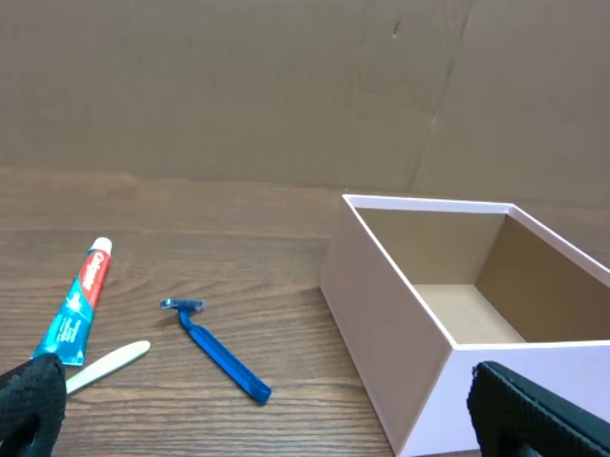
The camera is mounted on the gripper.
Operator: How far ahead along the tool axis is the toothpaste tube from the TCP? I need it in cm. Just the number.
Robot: 15.9
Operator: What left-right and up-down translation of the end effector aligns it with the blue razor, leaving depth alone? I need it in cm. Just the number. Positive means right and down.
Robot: (-1.6, +15.4)
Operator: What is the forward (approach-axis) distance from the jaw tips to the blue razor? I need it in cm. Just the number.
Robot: 14.6
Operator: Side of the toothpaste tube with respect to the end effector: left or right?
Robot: left
